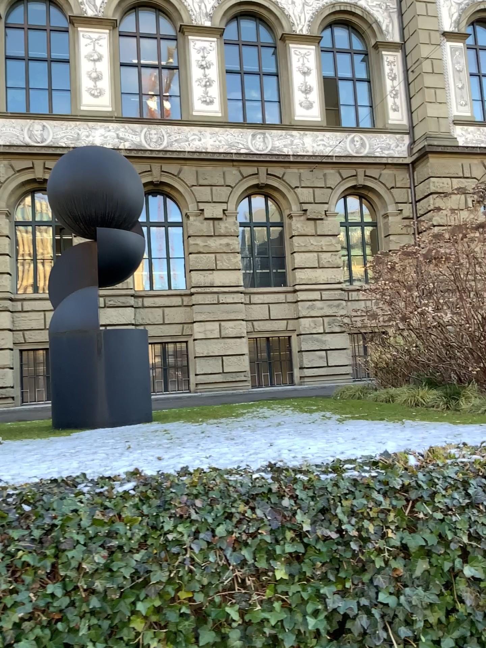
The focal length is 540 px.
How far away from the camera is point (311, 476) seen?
2.41 metres

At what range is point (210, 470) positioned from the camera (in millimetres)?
2535

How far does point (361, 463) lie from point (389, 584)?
2.02 ft

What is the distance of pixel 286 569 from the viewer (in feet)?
6.83

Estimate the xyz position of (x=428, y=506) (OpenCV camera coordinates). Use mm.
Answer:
(812, 826, 2344)

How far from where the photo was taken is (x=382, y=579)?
2.14 metres

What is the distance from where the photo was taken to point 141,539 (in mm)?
2027

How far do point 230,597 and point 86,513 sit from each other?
2.10 feet

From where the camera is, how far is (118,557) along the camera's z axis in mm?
1979

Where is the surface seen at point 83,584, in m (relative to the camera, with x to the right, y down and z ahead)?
(-0.57, 0.96, 1.93)

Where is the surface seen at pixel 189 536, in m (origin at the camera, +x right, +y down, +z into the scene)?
(-0.20, 0.85, 2.07)

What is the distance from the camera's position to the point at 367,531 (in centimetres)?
222

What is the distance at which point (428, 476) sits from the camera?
97.5 inches

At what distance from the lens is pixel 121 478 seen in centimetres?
244

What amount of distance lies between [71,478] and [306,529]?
3.60 ft
